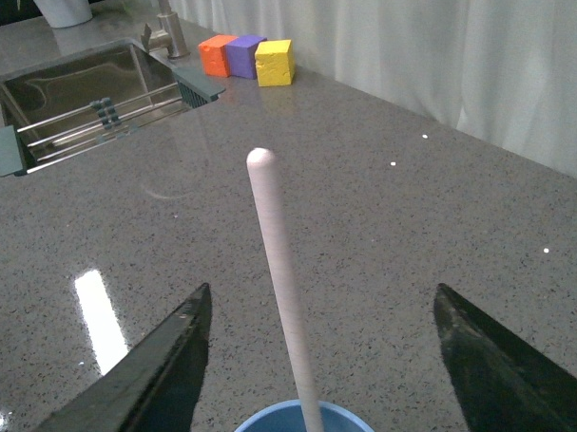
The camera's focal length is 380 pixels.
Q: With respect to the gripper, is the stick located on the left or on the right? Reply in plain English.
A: Aligning the TCP with the stick requires a shift to the left.
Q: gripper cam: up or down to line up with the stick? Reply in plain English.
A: In the wrist camera image, pointing straight at the stick requires the gripper to move up.
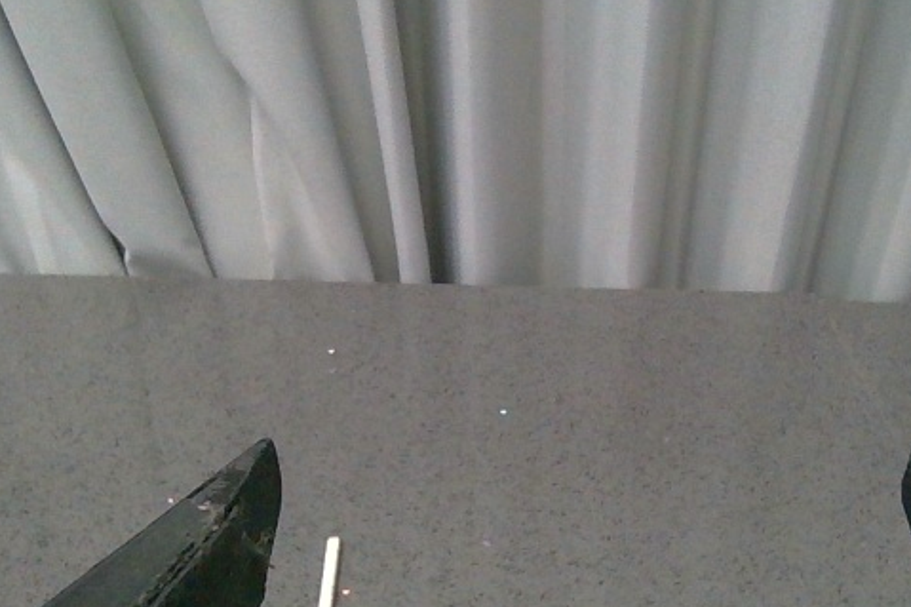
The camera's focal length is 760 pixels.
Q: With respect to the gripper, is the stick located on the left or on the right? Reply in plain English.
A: Aligning the TCP with the stick requires a shift to the left.
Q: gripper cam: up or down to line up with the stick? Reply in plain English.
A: In the wrist camera image, pointing straight at the stick requires the gripper to move down.
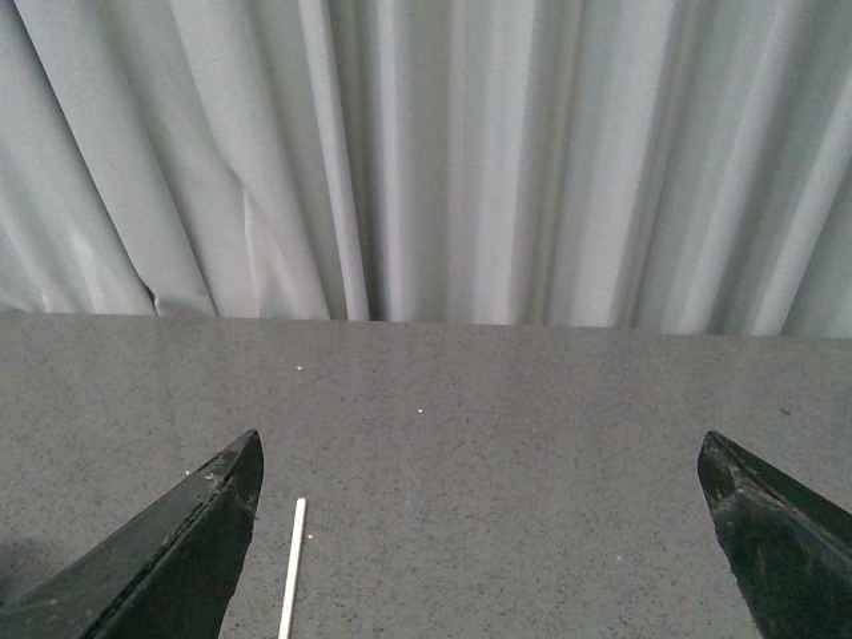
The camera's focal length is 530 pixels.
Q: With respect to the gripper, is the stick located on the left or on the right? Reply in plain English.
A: Aligning the TCP with the stick requires a shift to the left.
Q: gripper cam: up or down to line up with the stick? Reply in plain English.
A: In the wrist camera image, pointing straight at the stick requires the gripper to move down.
